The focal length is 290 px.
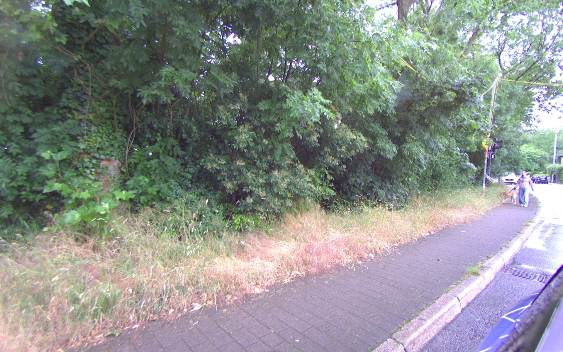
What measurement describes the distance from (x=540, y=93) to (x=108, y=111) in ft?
106

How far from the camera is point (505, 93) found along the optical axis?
15.0m

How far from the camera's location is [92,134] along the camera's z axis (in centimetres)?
391

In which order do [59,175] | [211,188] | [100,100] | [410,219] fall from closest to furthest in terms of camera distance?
[59,175] → [100,100] → [211,188] → [410,219]

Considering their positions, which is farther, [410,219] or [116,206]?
[410,219]

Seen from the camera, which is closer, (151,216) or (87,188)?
(87,188)

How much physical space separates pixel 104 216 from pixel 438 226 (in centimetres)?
726

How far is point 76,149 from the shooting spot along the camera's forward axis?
12.0 ft

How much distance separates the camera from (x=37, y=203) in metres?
3.68

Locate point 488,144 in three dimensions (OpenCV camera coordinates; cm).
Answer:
(1054, -134, 1456)

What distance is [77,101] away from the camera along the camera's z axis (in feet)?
12.4

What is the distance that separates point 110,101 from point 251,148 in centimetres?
212

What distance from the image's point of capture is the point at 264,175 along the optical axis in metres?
4.83

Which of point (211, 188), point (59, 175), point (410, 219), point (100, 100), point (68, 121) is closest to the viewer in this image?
point (59, 175)

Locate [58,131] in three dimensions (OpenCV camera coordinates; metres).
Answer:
(-2.63, -0.47, 3.48)

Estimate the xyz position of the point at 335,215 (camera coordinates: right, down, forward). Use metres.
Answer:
(1.28, 0.92, 6.52)

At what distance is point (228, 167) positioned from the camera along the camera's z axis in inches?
189

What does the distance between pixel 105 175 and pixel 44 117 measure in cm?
100

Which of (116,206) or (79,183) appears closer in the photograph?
(79,183)

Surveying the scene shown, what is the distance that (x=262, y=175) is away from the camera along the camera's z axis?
191 inches

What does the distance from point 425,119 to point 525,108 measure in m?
24.7

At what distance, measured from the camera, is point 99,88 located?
3896 millimetres

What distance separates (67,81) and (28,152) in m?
0.99
